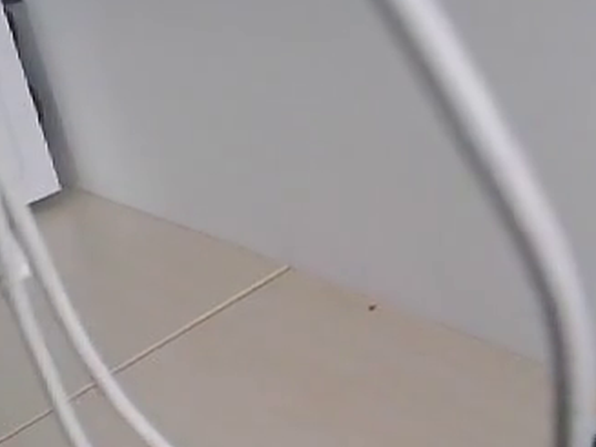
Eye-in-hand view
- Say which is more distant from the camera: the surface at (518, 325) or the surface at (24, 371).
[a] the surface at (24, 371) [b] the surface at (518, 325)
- [a] the surface at (24, 371)
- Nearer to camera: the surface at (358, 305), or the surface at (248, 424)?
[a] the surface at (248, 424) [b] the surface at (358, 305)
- [a] the surface at (248, 424)
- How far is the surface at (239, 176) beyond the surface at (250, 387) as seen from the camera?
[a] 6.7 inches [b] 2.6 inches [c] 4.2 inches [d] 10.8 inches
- [a] 6.7 inches
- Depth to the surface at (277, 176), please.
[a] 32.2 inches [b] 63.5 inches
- [a] 32.2 inches
